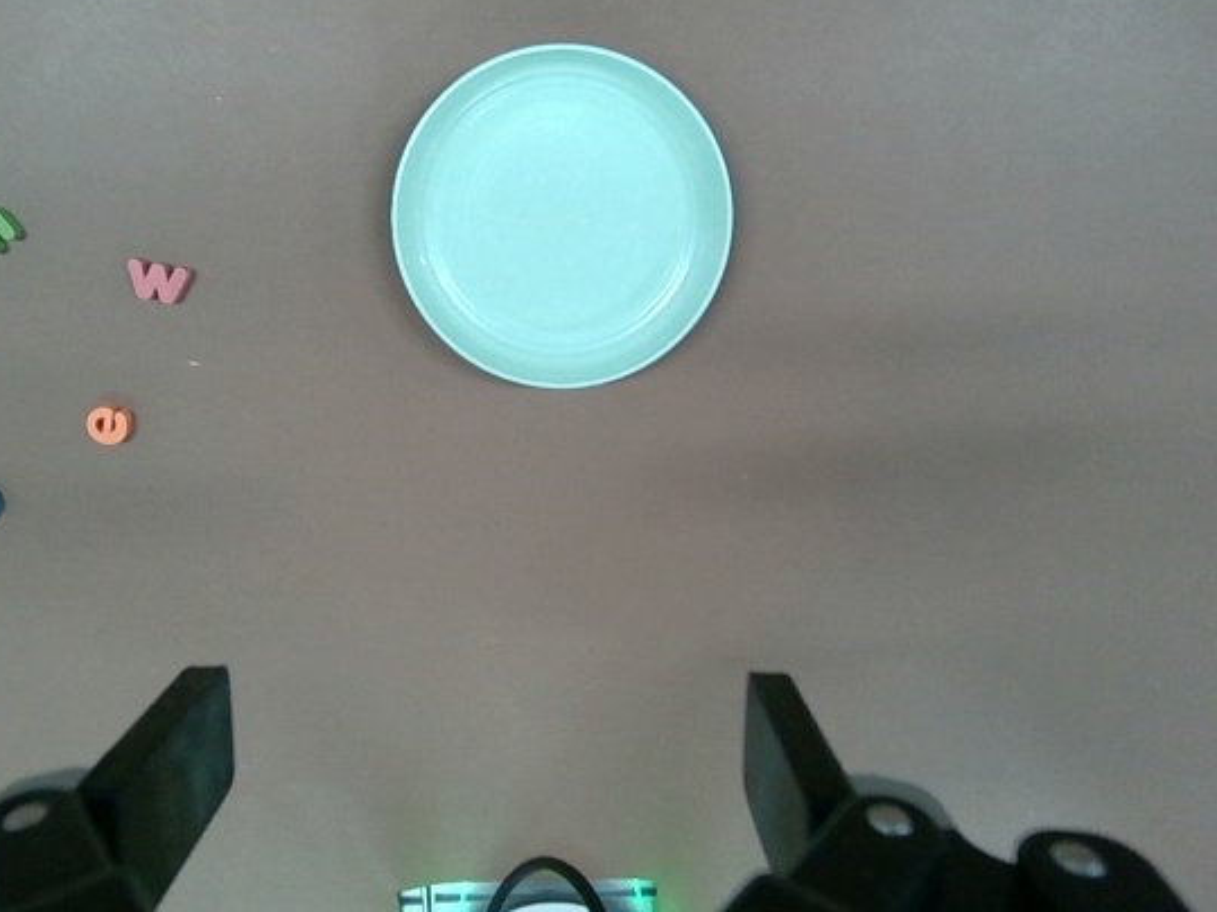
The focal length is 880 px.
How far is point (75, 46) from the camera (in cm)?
50.1
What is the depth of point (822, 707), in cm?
62.7
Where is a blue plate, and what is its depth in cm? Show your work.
Position in the image: (561, 190)
Edges: (561, 46), (561, 387)
Apparent size = 387 − 46 = 341 px
Physical size ≈ 19.8 cm
Distance from the camera = focal length × physical size ÷ apparent size = 880 × 19.8 ÷ 341 = 51.1 cm
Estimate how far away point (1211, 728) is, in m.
0.636
